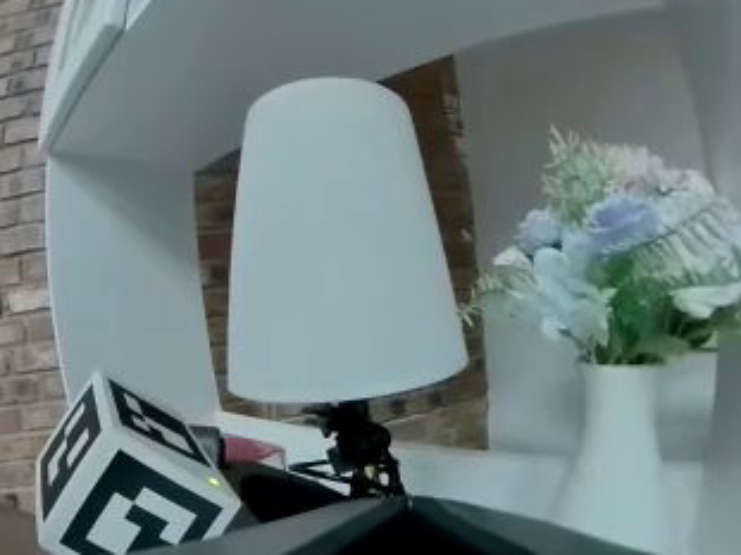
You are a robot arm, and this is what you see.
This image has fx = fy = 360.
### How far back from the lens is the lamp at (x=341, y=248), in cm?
16.6 cm

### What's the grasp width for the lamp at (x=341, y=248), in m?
0.116 m

